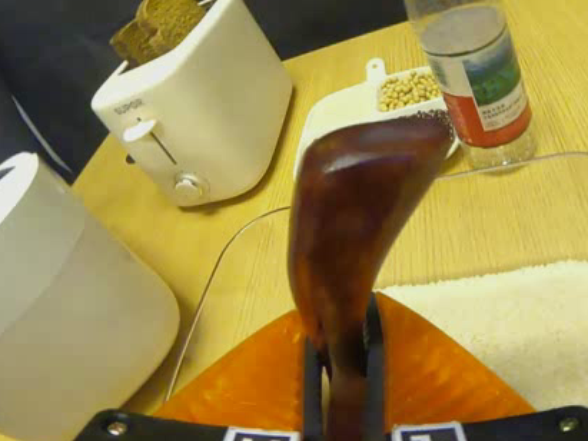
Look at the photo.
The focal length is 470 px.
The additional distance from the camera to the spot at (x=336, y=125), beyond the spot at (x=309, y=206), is 38 centimeters.
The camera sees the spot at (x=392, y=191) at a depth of 9 centimeters.
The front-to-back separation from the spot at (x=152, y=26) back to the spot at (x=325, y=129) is 7 centimeters.
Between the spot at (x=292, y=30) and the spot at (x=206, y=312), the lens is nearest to the spot at (x=206, y=312).
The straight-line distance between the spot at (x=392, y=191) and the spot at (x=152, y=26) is 41 centimeters.
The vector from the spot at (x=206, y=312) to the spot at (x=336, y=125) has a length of 25 centimeters.
